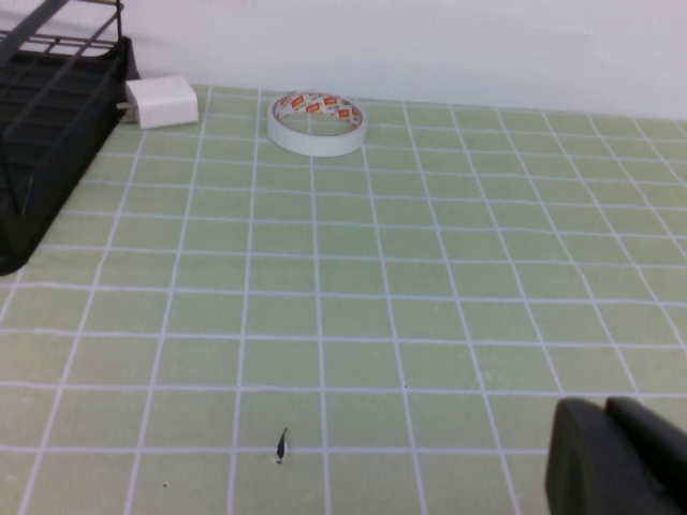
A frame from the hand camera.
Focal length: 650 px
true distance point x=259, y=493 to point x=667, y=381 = 27.2 cm
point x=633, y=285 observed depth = 49.8 cm
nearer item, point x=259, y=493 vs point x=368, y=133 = point x=259, y=493
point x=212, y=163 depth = 55.6 cm
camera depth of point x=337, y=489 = 34.2 cm
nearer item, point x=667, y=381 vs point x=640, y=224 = point x=667, y=381
